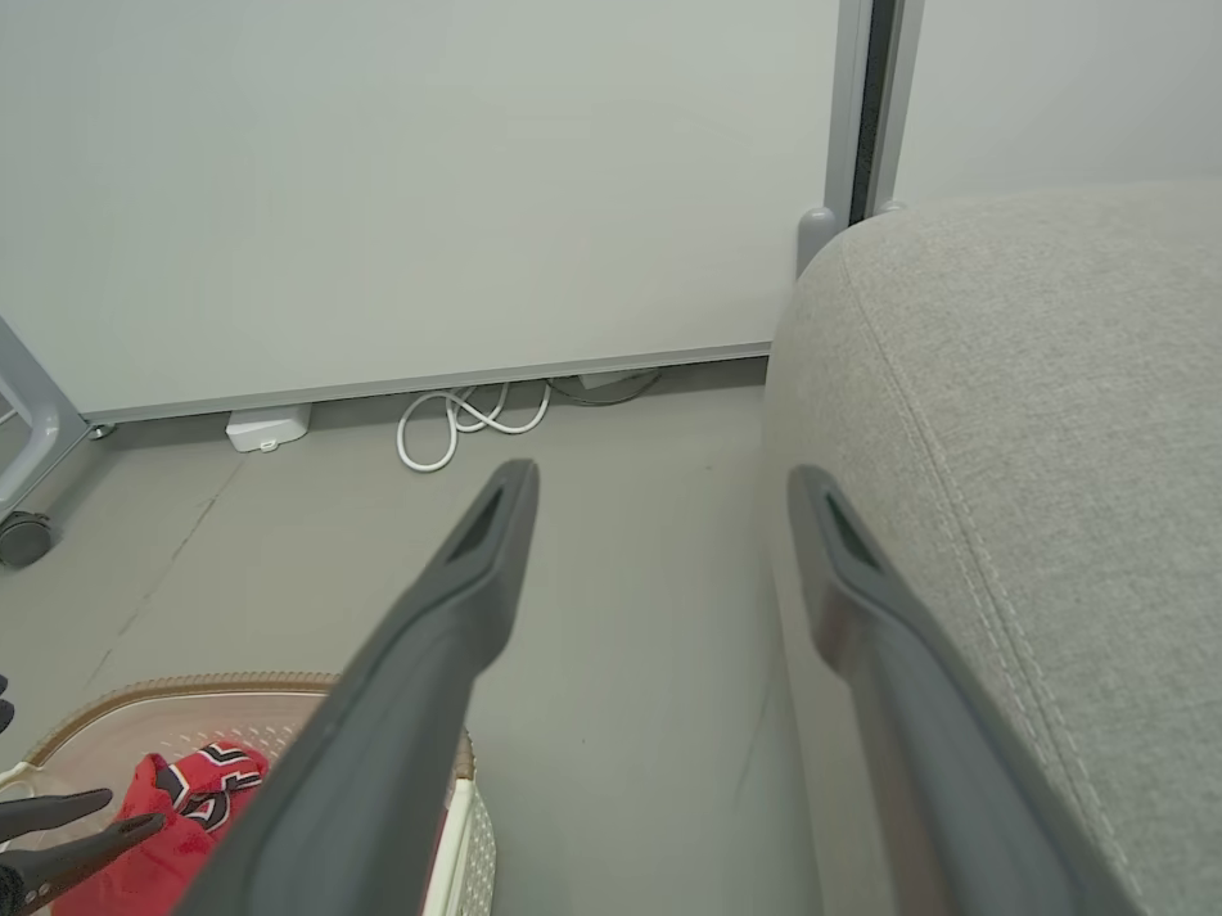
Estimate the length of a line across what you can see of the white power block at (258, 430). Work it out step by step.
Real size ~ 9.7 cm
Opposite edges: (228, 434), (307, 425)
Size in the image = sqrt((307 - 228)**2 + (434 - 425)**2) = 80 px
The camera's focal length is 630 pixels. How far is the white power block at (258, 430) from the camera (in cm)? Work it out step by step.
Depth = focal length * real size / size in the image = 630 * 9.7 / 80 = 76.4 cm
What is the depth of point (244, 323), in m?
0.703
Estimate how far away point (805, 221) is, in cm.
66.1
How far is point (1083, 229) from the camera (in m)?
0.319
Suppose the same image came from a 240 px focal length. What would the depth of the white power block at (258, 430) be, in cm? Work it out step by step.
Depth = focal length * real size / size in the image = 240 * 9.7 / 80 = 29.1 cm
